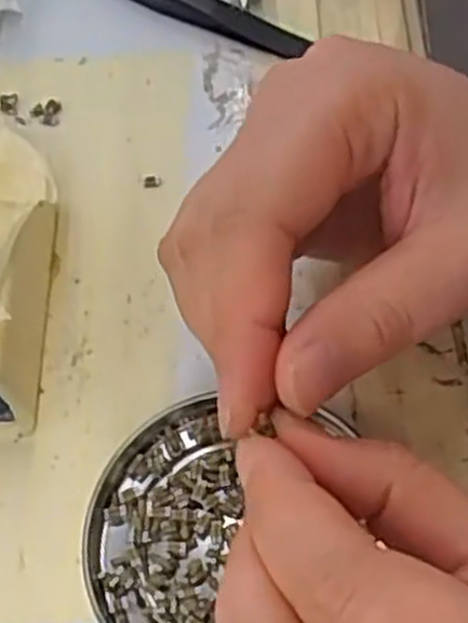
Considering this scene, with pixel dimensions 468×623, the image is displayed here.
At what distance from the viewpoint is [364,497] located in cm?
16.1

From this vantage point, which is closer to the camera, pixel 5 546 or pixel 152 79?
pixel 5 546

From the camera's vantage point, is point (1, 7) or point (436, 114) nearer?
point (436, 114)

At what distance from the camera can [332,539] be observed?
0.135m

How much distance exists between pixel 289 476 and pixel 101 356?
0.350 feet

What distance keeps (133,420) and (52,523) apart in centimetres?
3.5

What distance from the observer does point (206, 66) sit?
296mm

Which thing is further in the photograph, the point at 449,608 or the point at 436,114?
the point at 436,114

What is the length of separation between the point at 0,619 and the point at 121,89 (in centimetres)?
17.9

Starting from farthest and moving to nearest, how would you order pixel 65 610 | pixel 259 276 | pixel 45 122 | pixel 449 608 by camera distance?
1. pixel 45 122
2. pixel 65 610
3. pixel 259 276
4. pixel 449 608

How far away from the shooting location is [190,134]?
283 millimetres

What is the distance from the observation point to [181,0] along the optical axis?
30.3 cm

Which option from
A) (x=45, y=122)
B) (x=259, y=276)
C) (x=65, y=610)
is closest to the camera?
(x=259, y=276)

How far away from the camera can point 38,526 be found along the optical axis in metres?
0.221

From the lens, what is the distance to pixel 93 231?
26.6 centimetres

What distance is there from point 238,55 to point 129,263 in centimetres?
9.1

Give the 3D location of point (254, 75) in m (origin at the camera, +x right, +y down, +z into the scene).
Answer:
(0.008, -0.082, 0.294)

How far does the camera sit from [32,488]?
22.7 centimetres

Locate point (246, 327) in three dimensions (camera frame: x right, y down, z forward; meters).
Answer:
(0.003, 0.003, 0.164)

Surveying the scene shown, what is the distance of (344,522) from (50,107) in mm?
201

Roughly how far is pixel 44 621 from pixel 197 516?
47 mm

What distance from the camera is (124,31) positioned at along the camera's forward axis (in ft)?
1.015

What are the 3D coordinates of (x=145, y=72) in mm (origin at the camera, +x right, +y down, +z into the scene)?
(-31, -83, 298)
